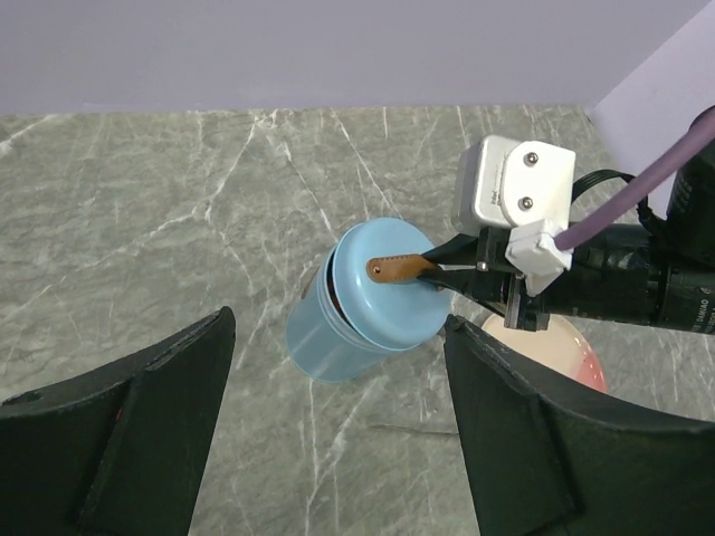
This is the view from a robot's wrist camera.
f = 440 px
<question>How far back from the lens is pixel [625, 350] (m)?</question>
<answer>That's 0.654 m.</answer>
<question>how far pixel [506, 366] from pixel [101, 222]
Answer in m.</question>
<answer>~0.482 m</answer>
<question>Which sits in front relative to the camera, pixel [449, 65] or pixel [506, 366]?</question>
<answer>Pixel [506, 366] is the nearer one.</answer>
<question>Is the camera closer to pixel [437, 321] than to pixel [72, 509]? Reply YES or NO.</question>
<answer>NO.</answer>
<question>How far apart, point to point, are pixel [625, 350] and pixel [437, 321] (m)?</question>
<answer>Roughly 0.460 m.</answer>
